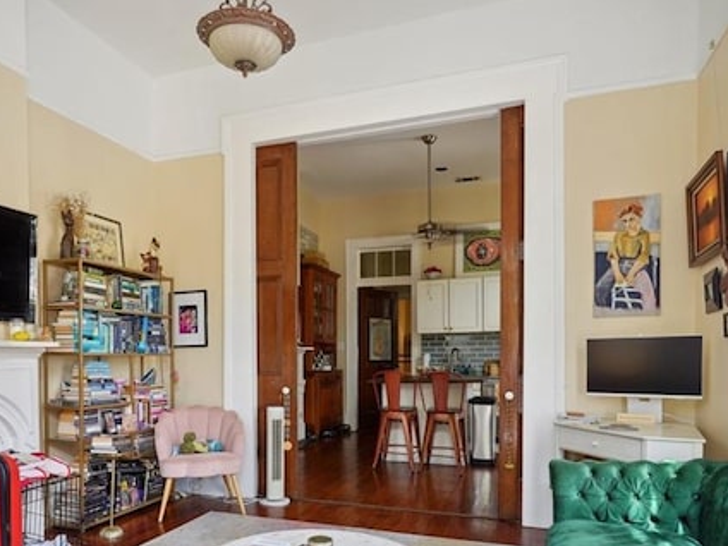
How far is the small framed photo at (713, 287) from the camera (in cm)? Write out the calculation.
Edge pixels: (712, 267), (714, 312)
Actual size ≈ 24.9 cm
Size in pixels = sqrt((714 - 712)^2 + (312 - 267)^2) = 45 px
Focal length ≈ 560 px
Depth = focal length * actual size / size in pixels = 560 * 24.9 / 45 = 309.9 cm
